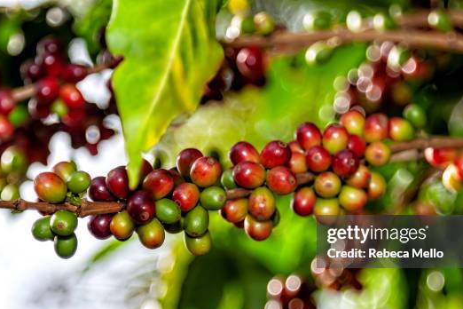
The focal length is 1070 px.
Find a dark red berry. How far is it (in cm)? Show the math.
Pixel: (141, 207)
Edges: (138, 191), (144, 223)
Apparent size = sqrt((144 - 138)^2 + (223 - 191)^2) = 33 px
Physical size ≈ 1.4 cm
Distance from the camera = focal length * physical size / apparent size = 1070 * 1.4 / 33 = 45.4 cm
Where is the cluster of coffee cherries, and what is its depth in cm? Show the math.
Pixel: (59, 194)
Edges: (57, 254), (64, 162)
Apparent size = sqrt((64 - 57)^2 + (254 - 162)^2) = 92 px
Physical size ≈ 4.0 cm
Distance from the camera = focal length * physical size / apparent size = 1070 * 4.0 / 92 = 46.5 cm
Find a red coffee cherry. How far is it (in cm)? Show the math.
Pixel: (249, 174)
Edges: (232, 171), (265, 177)
Apparent size = sqrt((265 - 232)^2 + (177 - 171)^2) = 34 px
Physical size ≈ 1.5 cm
Distance from the camera = focal length * physical size / apparent size = 1070 * 1.5 / 34 = 47.2 cm
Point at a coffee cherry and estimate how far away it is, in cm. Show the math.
Pixel: (262, 203)
Edges: (261, 187), (262, 220)
Apparent size = sqrt((262 - 261)^2 + (220 - 187)^2) = 33 px
Physical size ≈ 1.5 cm
Distance from the camera = focal length * physical size / apparent size = 1070 * 1.5 / 33 = 48.6 cm
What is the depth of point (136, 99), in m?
0.469
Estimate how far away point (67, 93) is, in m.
0.594
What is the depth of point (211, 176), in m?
0.483
